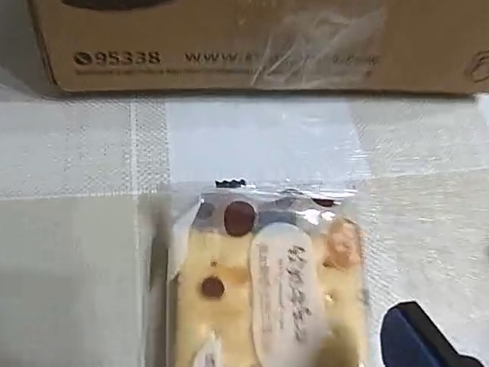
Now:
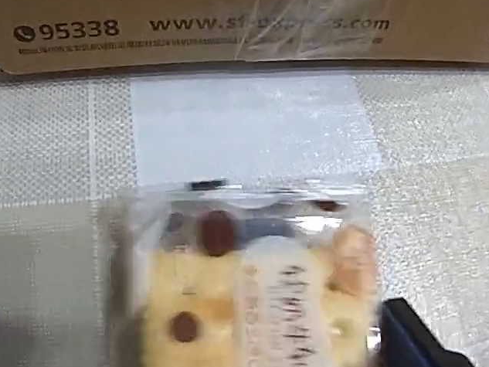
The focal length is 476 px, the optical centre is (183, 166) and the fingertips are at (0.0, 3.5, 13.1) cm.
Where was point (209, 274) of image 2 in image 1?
[230, 249]
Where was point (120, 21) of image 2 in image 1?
[162, 52]
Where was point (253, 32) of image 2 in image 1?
[266, 66]
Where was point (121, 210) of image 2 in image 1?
[161, 200]
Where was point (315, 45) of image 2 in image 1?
[316, 76]
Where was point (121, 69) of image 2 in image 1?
[158, 91]
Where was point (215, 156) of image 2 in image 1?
[234, 162]
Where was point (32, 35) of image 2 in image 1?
[88, 60]
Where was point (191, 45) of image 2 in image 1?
[217, 73]
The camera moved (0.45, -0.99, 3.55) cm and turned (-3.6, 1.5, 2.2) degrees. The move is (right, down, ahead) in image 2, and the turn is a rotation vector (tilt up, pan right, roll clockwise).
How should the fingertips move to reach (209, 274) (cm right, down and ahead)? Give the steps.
Same point in image 1: (230, 249)
Lens distortion: small
With the camera's turn undone = (230, 249) rotated by (3.6, -1.5, -2.2) degrees = (220, 217)
Disparity in y = 217 - 274 = -57 px
Pixels from centre = 217 - 166 = 51 px
Depth = (focal length * move down - pixels from centre * move ahead) / disparity = (476 * (-0.99) - 51 * 3.55) / (-57) = (-471.24 - 181.05) / (-57) = -652.29 / (-57) = 11.4 cm
Right of the camera = (x - centre x) * depth / focal length = (209 - 183) * 11.4 / 476 = 0.6 cm
Down from the camera = (y - centre y) * depth / focal length = (274 - 166) * 11.4 / 476 = 2.6 cm
Offset = (right, down, depth) - fingertips = (0.6, 2.6, 11.4) - (0.0, 3.5, 13.1) = (0.6, -0.9, -1.7) cm
Between the fingers? maybe
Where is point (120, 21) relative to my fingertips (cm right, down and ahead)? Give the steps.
Same point in image 1: (162, 52)
Lens distortion: too large to triangulate
Depth by eye ~ 14.1 cm
Right of the camera ~ -1.9 cm
Down from the camera ~ -4.5 cm
Offset = (right, down, depth) - fingertips = (-1.9, -4.5, 14.1) - (0.0, 3.5, 13.1) = (-1.9, -8.0, 1.0) cm
Between the fingers? no
